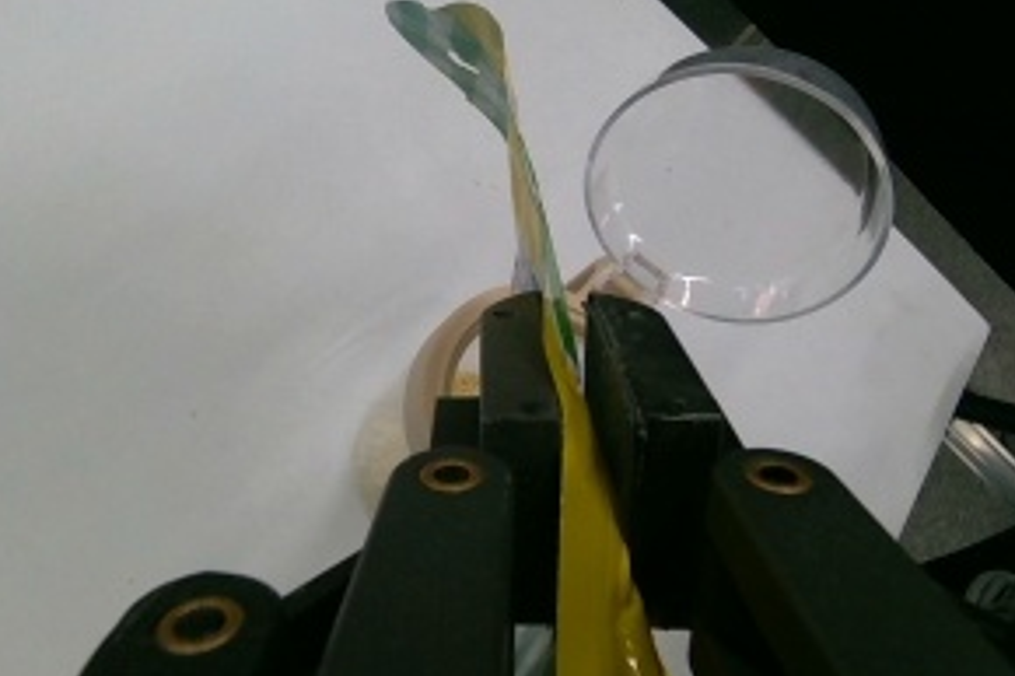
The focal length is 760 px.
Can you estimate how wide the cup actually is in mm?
77
